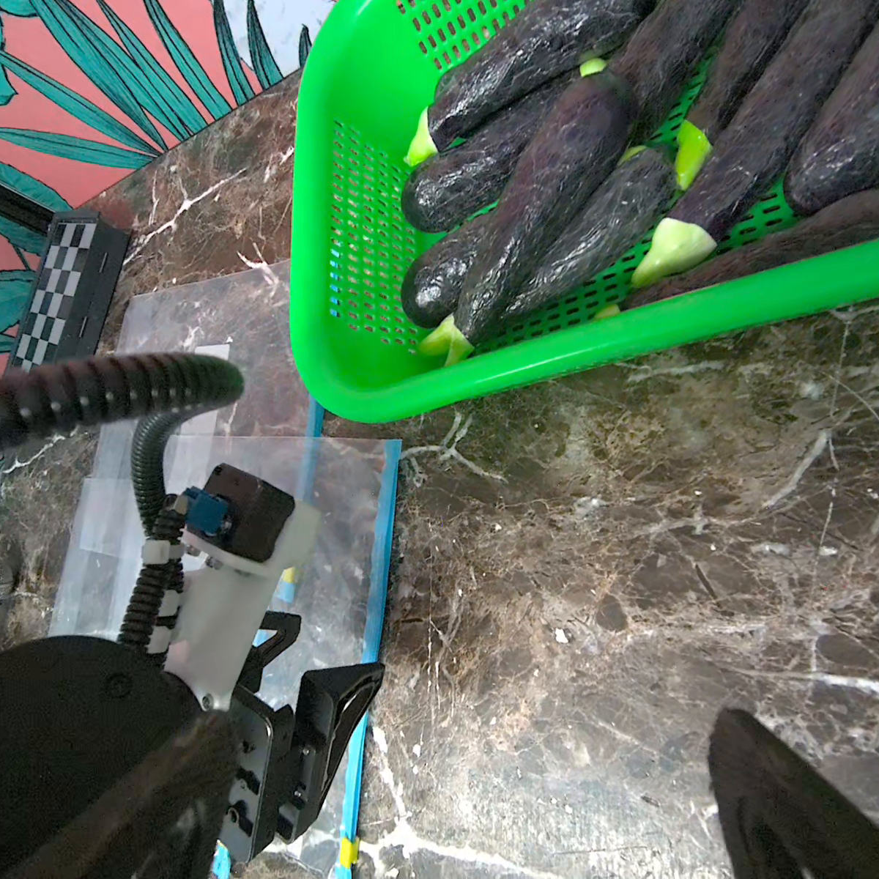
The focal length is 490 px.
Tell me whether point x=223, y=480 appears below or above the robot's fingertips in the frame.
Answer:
Above
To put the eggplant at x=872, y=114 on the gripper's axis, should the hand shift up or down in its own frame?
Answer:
Up
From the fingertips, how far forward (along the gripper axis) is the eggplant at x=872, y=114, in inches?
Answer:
Around 7.0 in
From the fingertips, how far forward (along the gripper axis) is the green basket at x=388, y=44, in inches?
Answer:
Around 12.6 in
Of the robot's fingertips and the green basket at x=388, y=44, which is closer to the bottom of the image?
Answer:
The robot's fingertips
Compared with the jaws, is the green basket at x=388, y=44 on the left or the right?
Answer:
Left
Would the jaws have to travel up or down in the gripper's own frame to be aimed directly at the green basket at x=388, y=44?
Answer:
Up
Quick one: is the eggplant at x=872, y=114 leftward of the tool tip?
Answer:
Nope
